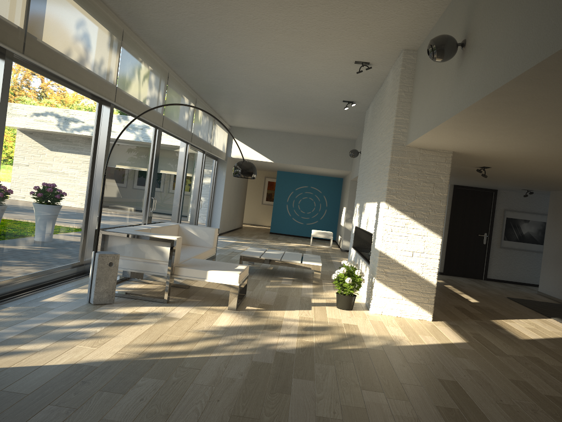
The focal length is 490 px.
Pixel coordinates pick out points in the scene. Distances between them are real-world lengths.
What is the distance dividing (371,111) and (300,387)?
6.10m

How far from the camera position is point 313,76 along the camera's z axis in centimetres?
720

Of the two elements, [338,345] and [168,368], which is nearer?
[168,368]

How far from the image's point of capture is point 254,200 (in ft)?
68.0

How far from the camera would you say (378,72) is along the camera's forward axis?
21.7 feet

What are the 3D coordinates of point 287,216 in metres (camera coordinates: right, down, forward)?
(0.22, 0.40, 16.82)

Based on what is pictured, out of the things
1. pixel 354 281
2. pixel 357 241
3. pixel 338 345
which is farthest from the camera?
pixel 357 241

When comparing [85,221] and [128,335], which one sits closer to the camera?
[128,335]

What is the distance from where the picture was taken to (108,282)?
4547 mm

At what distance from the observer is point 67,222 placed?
212 inches

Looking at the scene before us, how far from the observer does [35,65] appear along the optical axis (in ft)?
14.4

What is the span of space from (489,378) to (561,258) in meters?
5.85

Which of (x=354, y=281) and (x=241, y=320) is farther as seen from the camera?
(x=354, y=281)

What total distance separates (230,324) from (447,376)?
6.11ft

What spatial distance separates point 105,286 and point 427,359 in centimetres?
294

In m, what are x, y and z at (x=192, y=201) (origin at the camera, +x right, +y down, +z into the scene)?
(-1.99, -0.06, 10.95)

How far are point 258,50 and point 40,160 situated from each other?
3009 mm

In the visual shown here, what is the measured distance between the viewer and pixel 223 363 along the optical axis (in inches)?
132

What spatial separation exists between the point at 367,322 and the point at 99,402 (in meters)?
3.16

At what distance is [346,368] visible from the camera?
354 centimetres

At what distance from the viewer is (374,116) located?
25.8 feet

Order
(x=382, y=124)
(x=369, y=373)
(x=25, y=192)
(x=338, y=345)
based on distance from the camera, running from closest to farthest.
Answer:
(x=369, y=373) < (x=338, y=345) < (x=25, y=192) < (x=382, y=124)

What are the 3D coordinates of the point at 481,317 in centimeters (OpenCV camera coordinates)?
(253, 142, 616)
